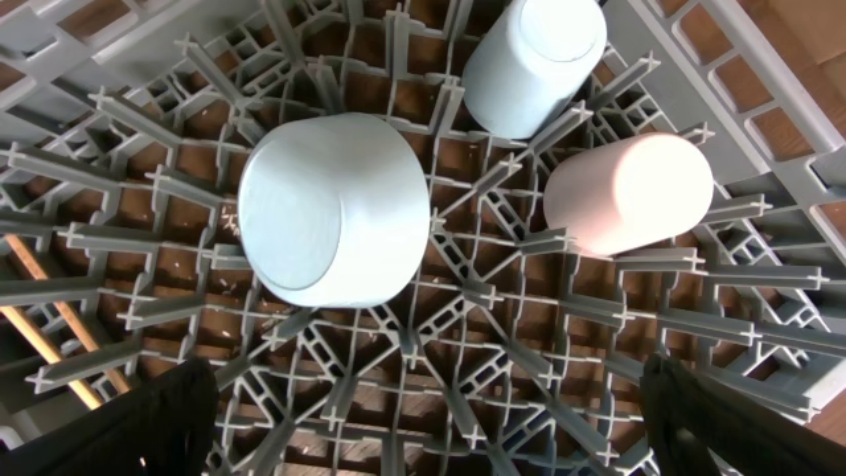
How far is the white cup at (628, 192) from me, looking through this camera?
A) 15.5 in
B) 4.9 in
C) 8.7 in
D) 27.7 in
C

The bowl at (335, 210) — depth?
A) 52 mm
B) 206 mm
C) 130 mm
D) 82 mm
B

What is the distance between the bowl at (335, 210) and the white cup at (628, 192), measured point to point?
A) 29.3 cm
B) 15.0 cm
B

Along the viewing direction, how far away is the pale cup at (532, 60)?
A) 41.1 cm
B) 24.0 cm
B

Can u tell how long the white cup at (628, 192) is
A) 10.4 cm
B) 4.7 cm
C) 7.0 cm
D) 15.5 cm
A

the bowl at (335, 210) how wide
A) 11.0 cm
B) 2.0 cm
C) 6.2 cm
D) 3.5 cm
A

